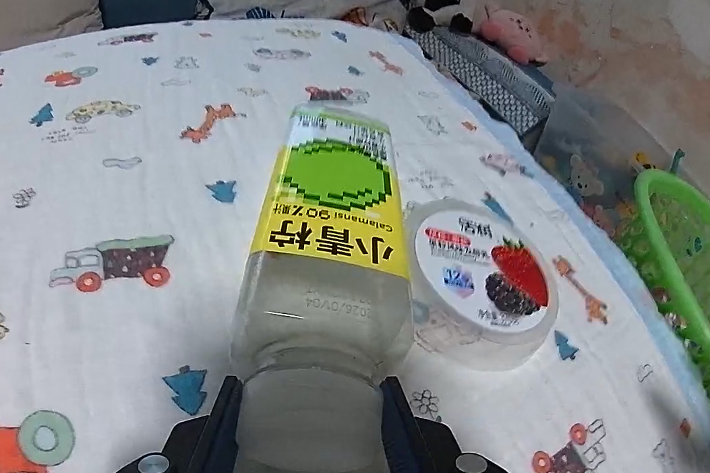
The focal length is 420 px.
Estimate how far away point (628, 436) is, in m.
0.155
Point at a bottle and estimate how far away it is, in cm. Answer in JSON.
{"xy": [326, 319], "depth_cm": 11.5}
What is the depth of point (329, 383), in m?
0.103
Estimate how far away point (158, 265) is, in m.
0.169
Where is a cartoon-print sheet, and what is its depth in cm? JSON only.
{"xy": [7, 297], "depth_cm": 14.3}
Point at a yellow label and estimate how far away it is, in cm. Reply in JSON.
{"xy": [333, 203], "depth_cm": 14.5}
